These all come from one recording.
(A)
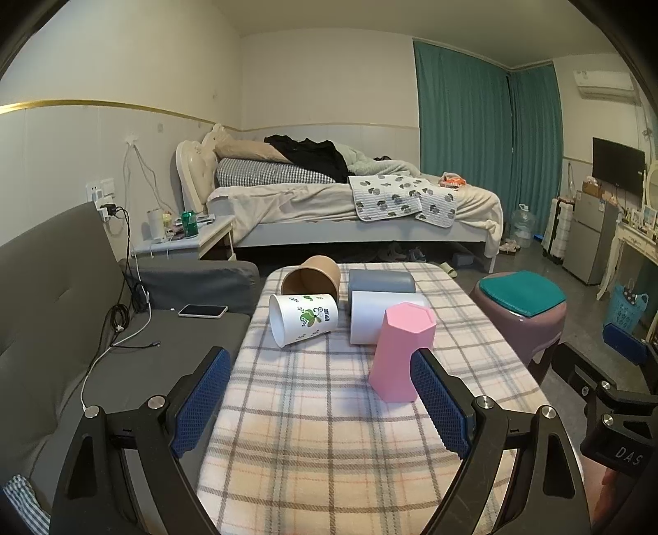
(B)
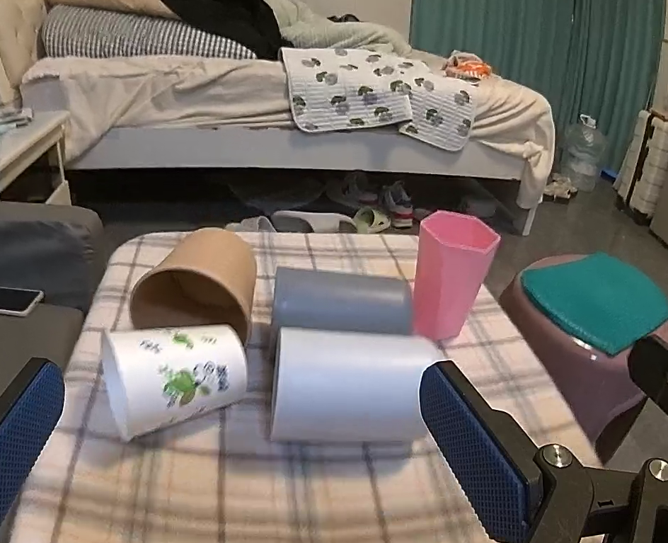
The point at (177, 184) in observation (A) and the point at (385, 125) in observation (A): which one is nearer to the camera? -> point at (177, 184) in observation (A)
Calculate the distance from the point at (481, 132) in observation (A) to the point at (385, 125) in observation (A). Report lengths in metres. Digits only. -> 1.39
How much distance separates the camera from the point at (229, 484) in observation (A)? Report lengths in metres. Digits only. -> 0.16
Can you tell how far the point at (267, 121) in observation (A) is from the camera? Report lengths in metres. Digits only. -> 2.38
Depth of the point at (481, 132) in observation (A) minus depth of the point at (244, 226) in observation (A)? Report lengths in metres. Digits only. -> 0.97
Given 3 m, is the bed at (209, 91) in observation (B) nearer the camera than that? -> yes
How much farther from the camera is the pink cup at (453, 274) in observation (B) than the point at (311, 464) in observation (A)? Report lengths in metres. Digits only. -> 0.15
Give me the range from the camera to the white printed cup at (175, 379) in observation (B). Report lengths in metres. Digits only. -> 0.23
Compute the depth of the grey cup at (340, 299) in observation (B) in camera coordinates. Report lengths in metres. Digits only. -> 0.30
